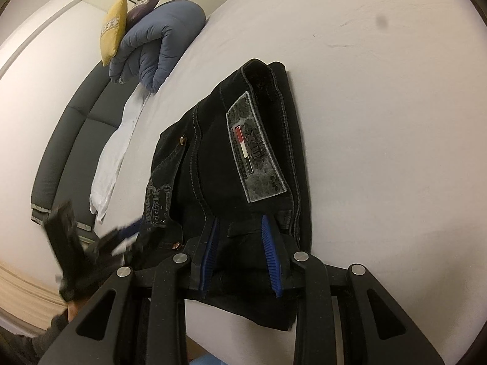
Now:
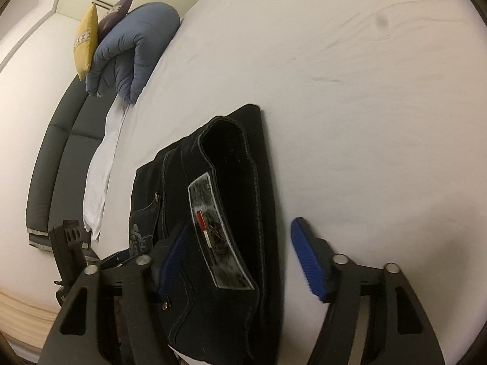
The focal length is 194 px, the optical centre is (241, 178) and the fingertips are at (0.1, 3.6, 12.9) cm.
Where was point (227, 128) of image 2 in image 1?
[260, 69]
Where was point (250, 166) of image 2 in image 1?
[277, 96]
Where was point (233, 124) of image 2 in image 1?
[265, 66]
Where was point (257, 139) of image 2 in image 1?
[284, 84]
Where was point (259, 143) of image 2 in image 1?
[285, 87]
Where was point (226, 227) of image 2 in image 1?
[263, 132]
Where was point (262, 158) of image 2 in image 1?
[287, 96]
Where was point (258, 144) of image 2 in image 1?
[284, 87]
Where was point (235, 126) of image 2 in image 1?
[267, 68]
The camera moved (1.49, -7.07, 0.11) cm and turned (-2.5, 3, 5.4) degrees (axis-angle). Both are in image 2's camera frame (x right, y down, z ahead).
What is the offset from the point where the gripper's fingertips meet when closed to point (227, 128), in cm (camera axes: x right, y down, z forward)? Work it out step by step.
Match in image 1: (260, 69)
Lens distortion: too large to triangulate
Depth by eye ≈ 16.0 cm
Right of the camera = (x − centre x) × depth / focal length = (227 − 241) × 16.0 / 194 = -1.2 cm
Down from the camera = (y − centre y) × depth / focal length = (128 − 178) × 16.0 / 194 = -4.1 cm
From the fingertips = (right, down, depth) − fingertips = (-1.2, -4.1, 16.0) − (0.1, 3.6, 12.9) = (-1.3, -7.7, 3.1) cm
Between the fingers? no
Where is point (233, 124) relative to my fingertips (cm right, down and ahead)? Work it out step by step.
Match in image 1: (265, 66)
Lens distortion: too large to triangulate
Depth by eye ≈ 15.9 cm
Right of the camera = (x − centre x) × depth / focal length = (233 − 241) × 15.9 / 194 = -0.7 cm
Down from the camera = (y − centre y) × depth / focal length = (124 − 178) × 15.9 / 194 = -4.4 cm
From the fingertips = (right, down, depth) − fingertips = (-0.7, -4.4, 15.9) − (0.1, 3.6, 12.9) = (-0.8, -8.0, 3.0) cm
Between the fingers? no
